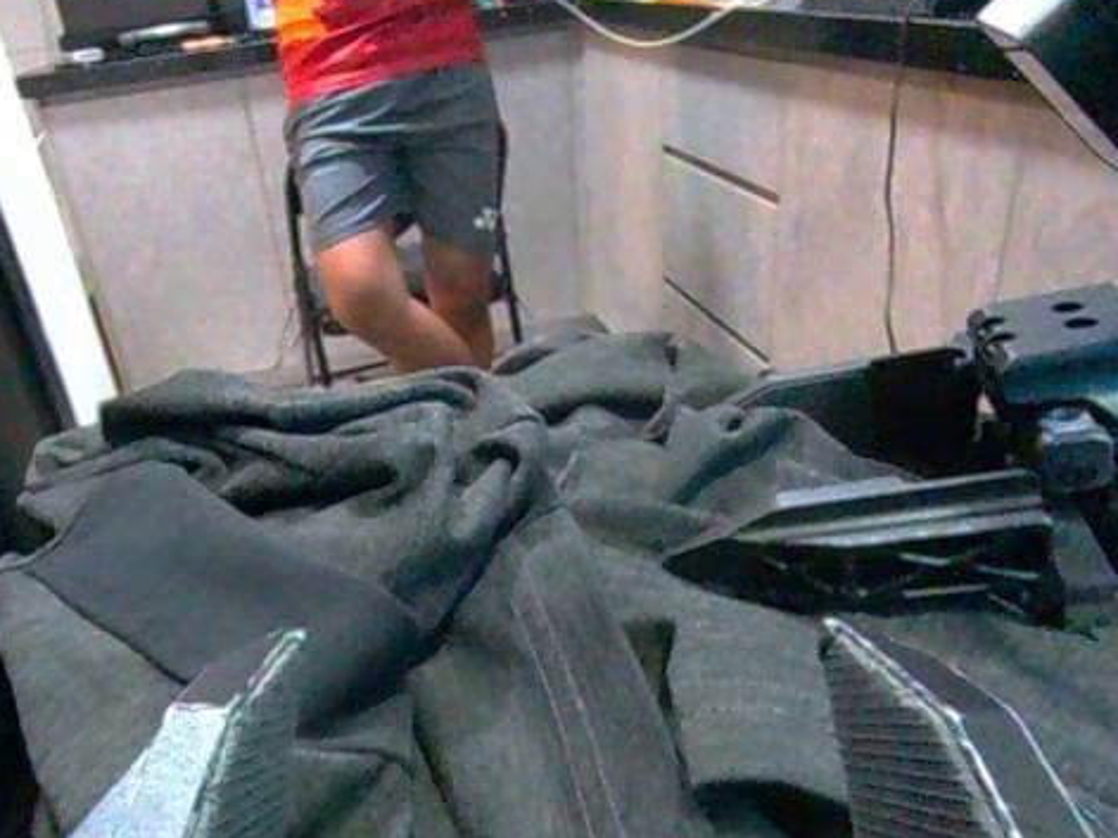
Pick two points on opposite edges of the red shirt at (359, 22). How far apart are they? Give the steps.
True span ≈ 23.5 cm
Endpoints: (279, 36), (473, 4)
Apparent span = √((473 − 279)² + (36 − 4)²) = 197 px
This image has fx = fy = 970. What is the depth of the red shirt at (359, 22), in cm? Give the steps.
Distance = focal length × true span / apparent span = 970 × 23.5 / 197 = 115.7 cm
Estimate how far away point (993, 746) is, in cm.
8.1
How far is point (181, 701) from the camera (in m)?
0.093
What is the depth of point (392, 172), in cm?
115.9
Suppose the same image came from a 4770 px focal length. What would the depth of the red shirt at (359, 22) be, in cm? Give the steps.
Distance = focal length × true span / apparent span = 4770 × 23.5 / 197 = 569.0 cm
